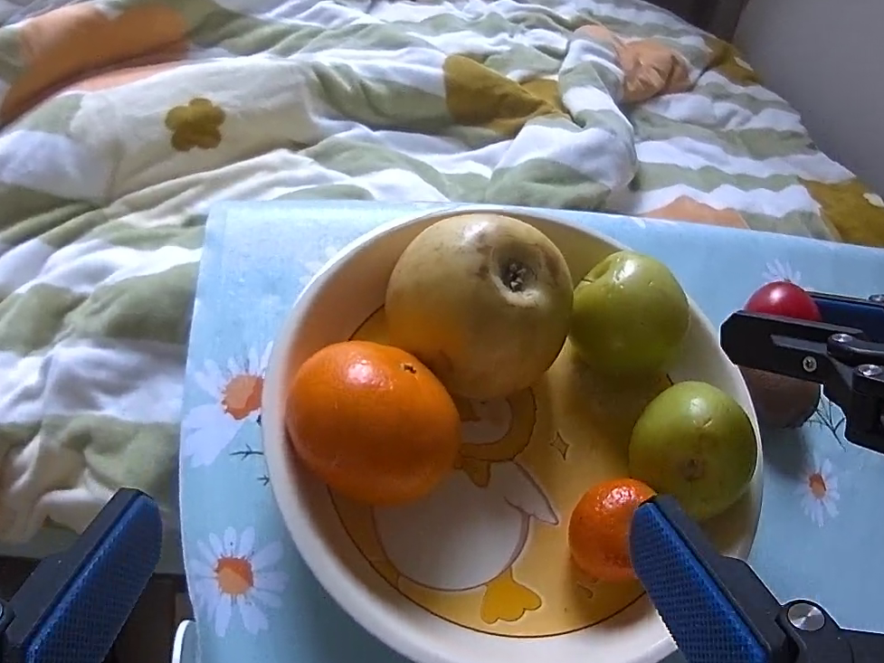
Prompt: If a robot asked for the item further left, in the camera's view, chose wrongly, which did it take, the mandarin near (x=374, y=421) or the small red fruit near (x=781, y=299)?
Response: The small red fruit.

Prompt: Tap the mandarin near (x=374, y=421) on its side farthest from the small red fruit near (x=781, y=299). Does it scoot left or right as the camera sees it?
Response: Right.

